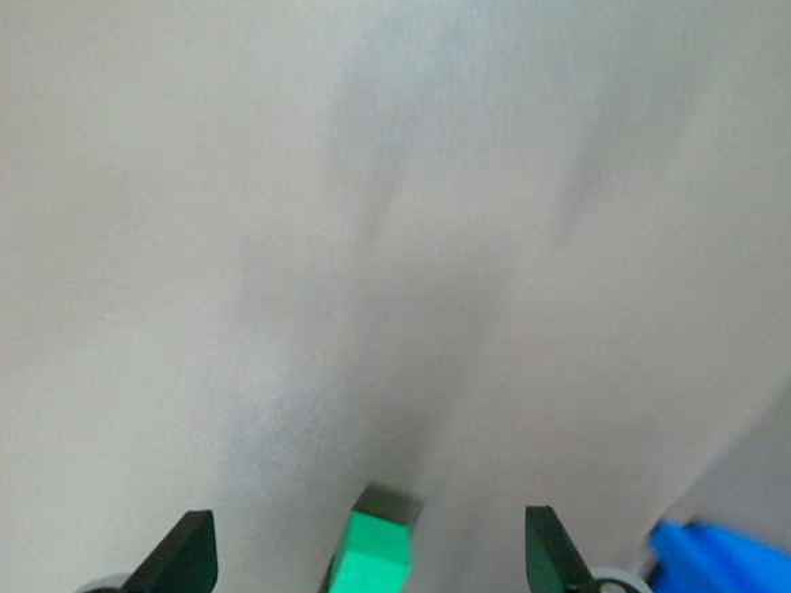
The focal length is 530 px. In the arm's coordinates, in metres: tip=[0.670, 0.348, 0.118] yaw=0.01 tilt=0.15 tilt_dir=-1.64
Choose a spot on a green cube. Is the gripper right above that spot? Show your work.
Green cube: at (370, 570)
Where the gripper would land: (386, 373)
Offset right in the picture ≈ -0.008 m
Offset up in the picture ≈ -0.091 m
Picture right, in the arm's axes = (cos(yaw), sin(yaw)) = (cos(0.01), sin(0.01)) = (1.000, 0.010)
Picture up, in the arm's axes = (-sin(yaw), cos(yaw)) = (-0.010, 1.000)
Move = offset right × picture right + offset up × picture up = -0.008 × (1.000, 0.010) + (-0.091) × (-0.010, 1.000) = (-0.007, -0.091) m
Target = tip + move = (0.670, 0.348) + (-0.007, -0.091) = (0.663, 0.257) m
Length of the move = √((-0.007)² + (-0.091)²) = 0.091 m
Lined up (within 0.02 m)? 0.091 ≥ 0.02, so no
